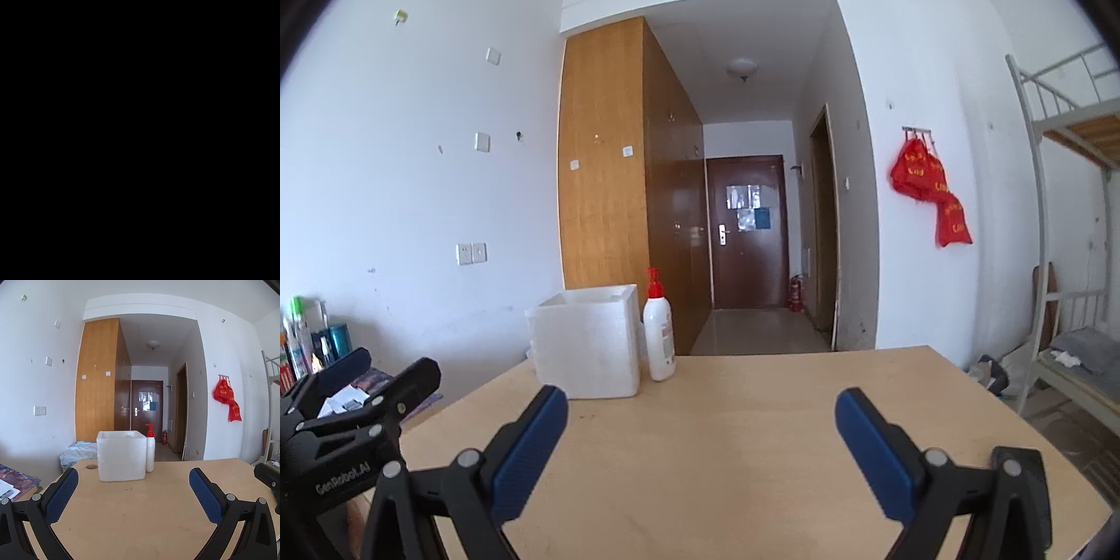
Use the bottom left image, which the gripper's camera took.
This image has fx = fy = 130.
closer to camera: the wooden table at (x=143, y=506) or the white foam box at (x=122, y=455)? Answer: wooden table
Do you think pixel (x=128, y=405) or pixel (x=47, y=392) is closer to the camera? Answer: pixel (x=47, y=392)
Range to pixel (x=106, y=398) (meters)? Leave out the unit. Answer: 1.73
